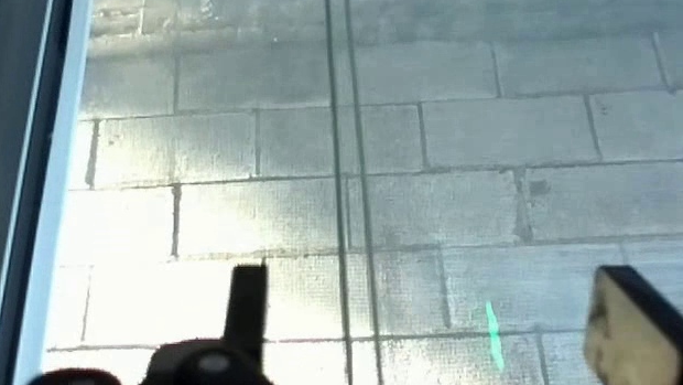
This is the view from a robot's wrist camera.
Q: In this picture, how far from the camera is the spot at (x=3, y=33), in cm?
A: 28.1 cm
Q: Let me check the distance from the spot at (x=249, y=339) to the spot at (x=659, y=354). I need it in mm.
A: 69 mm
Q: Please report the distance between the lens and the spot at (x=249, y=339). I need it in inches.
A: 5.1 in
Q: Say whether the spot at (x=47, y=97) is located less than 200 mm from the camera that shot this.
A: no
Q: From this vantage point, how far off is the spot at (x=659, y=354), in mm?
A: 139 mm
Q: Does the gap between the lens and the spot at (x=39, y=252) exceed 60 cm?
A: no
